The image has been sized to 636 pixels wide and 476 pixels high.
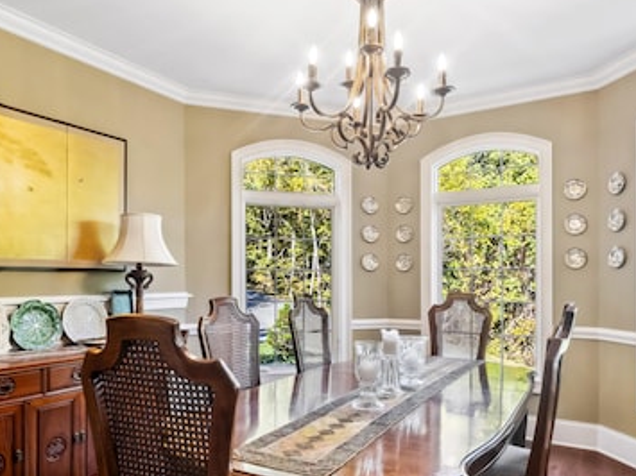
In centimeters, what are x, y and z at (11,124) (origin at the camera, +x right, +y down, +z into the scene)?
(-184, -67, 321)

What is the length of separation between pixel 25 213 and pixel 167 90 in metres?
1.63

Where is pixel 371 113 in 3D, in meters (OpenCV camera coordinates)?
(0.25, -0.55, 2.38)

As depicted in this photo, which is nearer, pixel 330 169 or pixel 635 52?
pixel 635 52

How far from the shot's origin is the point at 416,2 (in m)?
3.10

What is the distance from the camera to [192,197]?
4473 millimetres

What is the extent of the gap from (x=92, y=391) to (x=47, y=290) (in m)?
2.30

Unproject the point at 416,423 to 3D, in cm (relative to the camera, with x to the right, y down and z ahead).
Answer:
(38, 71, 187)

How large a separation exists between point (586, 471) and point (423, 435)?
8.10 feet

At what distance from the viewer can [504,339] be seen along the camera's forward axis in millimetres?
4468

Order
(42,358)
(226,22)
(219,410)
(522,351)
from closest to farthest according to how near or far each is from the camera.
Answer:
(219,410)
(42,358)
(226,22)
(522,351)

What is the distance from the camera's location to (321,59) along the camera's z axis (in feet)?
12.6

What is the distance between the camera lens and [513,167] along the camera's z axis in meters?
4.54

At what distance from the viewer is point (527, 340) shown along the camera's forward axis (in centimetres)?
435

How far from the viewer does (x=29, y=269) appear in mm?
3243

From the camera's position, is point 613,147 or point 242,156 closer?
point 613,147

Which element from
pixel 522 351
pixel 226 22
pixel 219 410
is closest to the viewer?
pixel 219 410

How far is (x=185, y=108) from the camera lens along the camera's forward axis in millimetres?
4536

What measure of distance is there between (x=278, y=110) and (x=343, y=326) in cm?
208

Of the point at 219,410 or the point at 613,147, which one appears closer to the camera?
the point at 219,410

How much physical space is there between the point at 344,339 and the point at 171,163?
2192mm

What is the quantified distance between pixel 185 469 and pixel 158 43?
3.18m

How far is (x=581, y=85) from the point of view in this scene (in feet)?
13.7
